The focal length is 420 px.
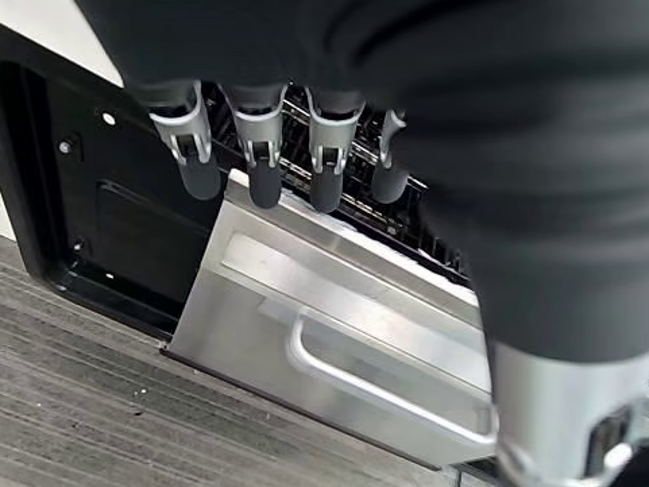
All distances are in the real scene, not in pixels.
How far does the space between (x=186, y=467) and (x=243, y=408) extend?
12.5 centimetres

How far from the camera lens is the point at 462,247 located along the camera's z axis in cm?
6.0

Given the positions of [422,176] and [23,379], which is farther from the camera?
[23,379]

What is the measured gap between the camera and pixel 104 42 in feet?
0.256

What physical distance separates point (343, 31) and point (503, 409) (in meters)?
0.063

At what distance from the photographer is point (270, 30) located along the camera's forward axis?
2.58 inches

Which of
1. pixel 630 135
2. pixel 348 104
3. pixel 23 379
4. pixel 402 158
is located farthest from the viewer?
pixel 23 379

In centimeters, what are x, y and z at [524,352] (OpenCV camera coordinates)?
(2.9, 1.6, 6.0)

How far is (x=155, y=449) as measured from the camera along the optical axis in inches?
23.89

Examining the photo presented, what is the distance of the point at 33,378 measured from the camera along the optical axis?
595 mm

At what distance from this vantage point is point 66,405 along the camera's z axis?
1.948ft

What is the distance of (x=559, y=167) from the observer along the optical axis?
46 millimetres

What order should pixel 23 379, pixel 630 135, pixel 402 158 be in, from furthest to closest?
pixel 23 379 > pixel 402 158 > pixel 630 135

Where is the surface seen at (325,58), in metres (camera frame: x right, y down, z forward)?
(0.000, -0.027, 0.066)

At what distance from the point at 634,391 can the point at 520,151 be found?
0.115ft

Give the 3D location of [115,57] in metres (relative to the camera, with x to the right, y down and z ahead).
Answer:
(-0.038, -0.033, 0.081)

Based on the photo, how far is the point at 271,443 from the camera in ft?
2.227

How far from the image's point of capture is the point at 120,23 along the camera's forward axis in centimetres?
7.1

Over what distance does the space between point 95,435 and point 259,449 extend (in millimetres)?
248

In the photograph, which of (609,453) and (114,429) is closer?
(609,453)

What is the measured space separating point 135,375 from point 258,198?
586mm

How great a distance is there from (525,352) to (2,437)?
0.716 meters

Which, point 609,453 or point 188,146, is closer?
point 609,453
